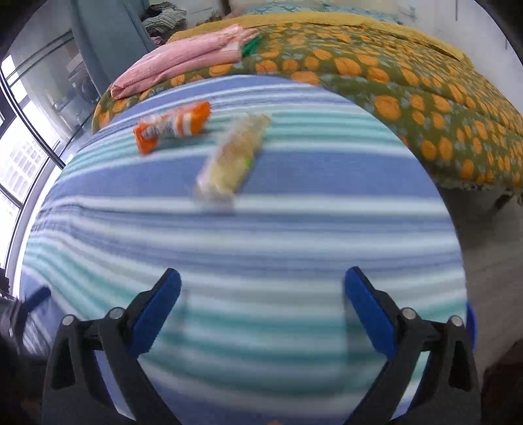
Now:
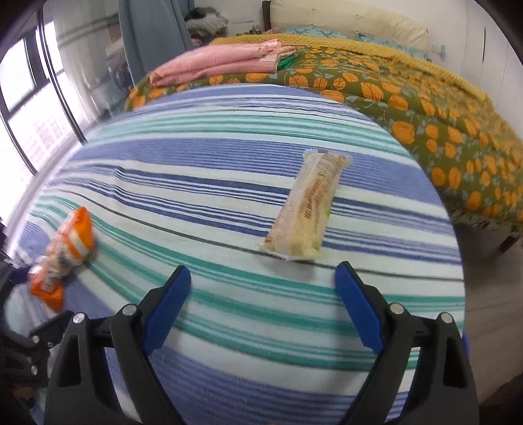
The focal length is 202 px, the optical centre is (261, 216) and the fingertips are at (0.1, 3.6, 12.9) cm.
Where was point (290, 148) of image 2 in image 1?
[267, 153]
